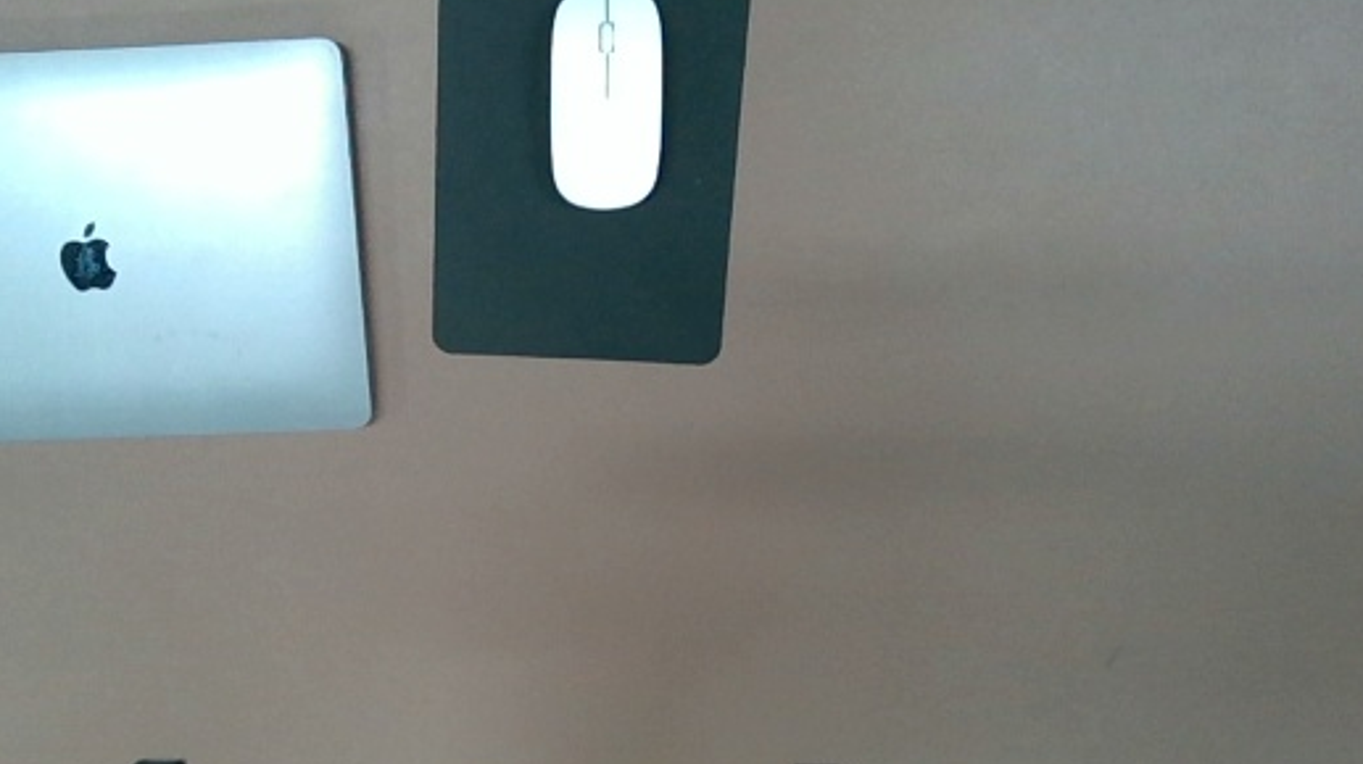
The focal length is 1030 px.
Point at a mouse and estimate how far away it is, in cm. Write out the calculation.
Location: (607, 27)
Opposite edges: (552, 97), (660, 97)
Apparent size = 660 - 552 = 108 px
Real size ≈ 5.7 cm
Depth = focal length × real size / apparent size = 1030 × 5.7 / 108 = 54.4 cm
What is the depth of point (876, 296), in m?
0.58
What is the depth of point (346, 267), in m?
0.57
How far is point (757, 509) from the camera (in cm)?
61.3
